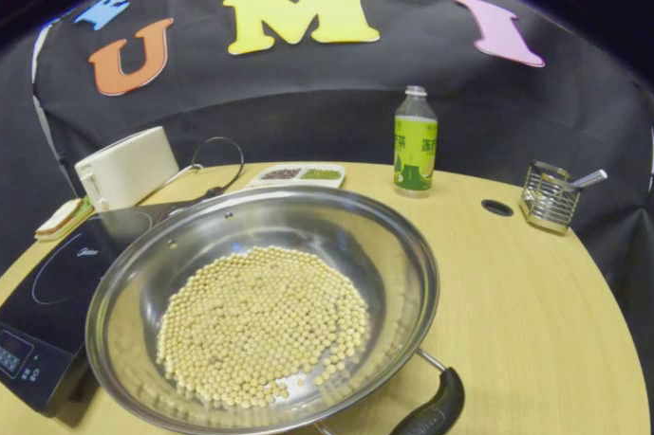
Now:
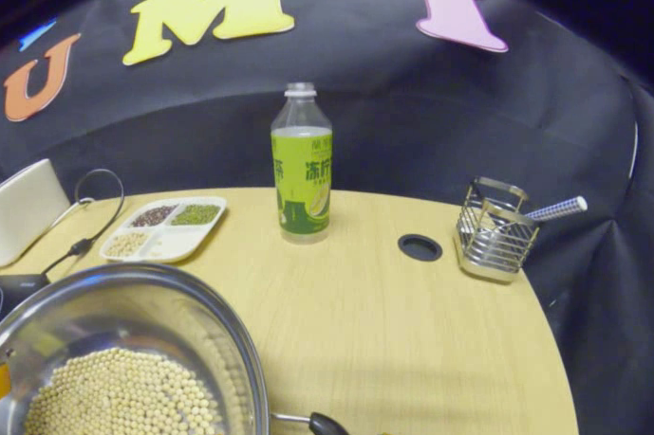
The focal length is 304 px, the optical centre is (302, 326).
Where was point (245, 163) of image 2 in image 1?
[349, 146]
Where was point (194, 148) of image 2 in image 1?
[300, 129]
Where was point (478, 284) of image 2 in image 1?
[542, 234]
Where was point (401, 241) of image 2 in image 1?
[483, 203]
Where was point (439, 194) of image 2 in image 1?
[503, 177]
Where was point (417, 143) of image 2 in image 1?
[484, 137]
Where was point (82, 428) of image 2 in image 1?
[255, 303]
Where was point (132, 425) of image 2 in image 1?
[311, 297]
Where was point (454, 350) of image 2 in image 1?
[533, 266]
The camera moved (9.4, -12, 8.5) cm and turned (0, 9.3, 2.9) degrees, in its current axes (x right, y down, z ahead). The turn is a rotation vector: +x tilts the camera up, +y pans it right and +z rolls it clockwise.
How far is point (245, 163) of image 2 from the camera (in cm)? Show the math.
Same point in image 1: (349, 146)
Lens distortion: too large to triangulate
Depth ≈ 52.9 cm
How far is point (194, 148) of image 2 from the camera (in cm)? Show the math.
Same point in image 1: (300, 129)
Lens distortion: too large to triangulate
Depth ≈ 49.6 cm
